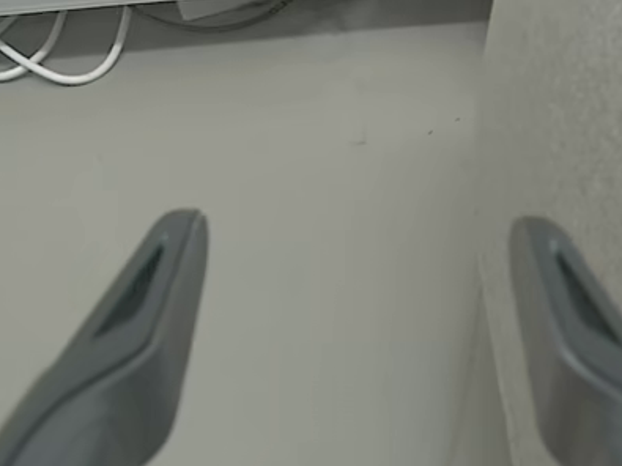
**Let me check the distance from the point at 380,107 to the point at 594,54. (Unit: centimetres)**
41.7

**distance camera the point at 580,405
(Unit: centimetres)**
7.8

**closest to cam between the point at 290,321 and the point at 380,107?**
point at 290,321

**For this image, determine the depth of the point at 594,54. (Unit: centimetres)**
19.1

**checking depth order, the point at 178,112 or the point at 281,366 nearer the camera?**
point at 281,366

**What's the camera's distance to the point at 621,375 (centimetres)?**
7.6

